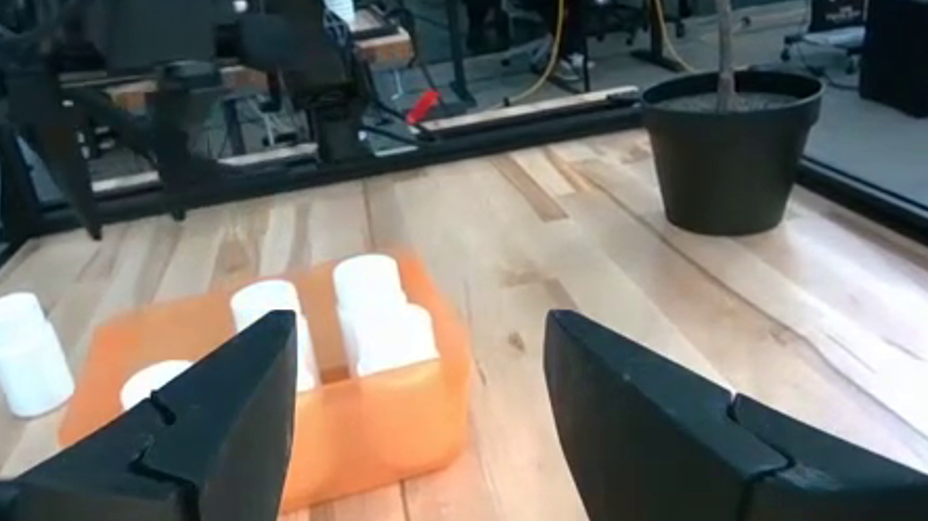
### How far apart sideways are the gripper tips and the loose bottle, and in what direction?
22.4 cm to the left.

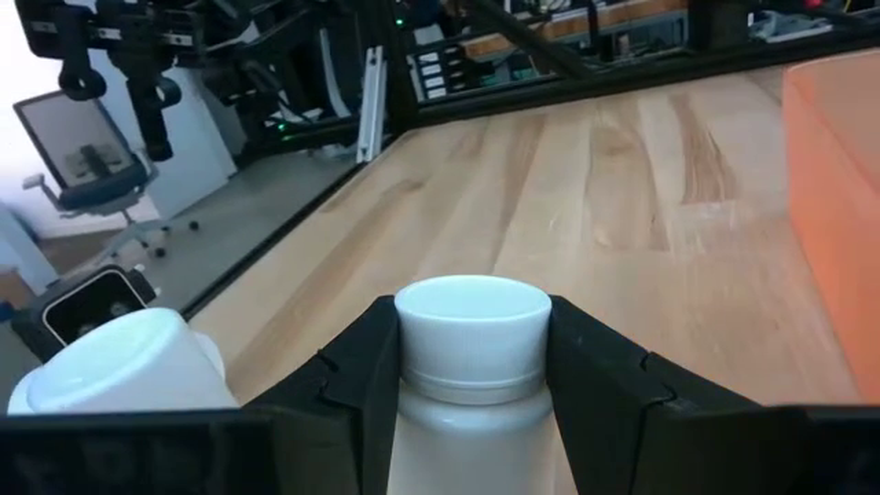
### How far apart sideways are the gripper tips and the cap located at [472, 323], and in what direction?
0.3 cm to the left.

